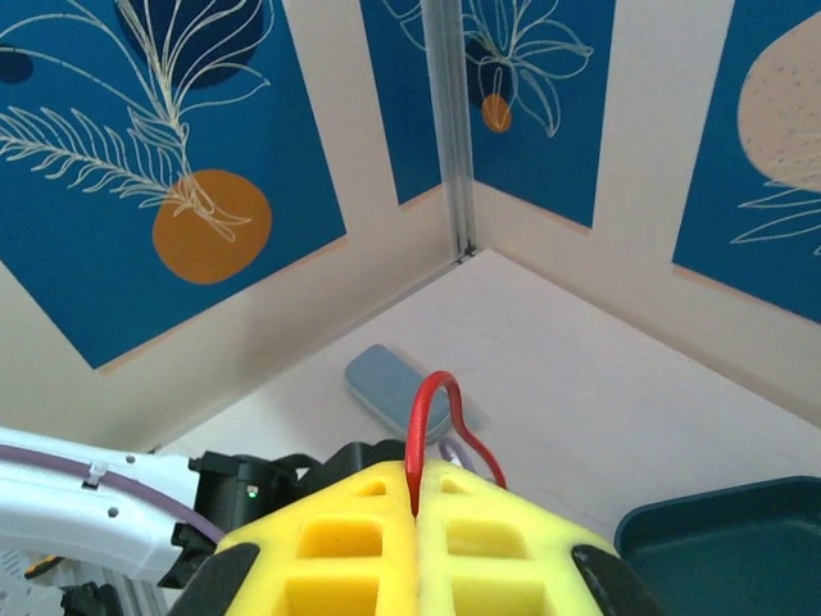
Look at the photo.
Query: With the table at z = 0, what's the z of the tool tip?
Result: 0.477 metres
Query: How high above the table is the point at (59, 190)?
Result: 0.354 metres
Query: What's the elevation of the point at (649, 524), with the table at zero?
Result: 0.041 metres
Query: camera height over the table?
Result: 0.564 metres
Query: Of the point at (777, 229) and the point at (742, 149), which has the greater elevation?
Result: The point at (742, 149)
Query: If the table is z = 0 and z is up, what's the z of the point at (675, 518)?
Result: 0.041 metres
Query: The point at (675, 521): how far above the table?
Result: 0.036 metres
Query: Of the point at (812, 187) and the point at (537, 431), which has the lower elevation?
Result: The point at (537, 431)
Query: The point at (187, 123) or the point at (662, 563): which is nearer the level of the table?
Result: The point at (662, 563)
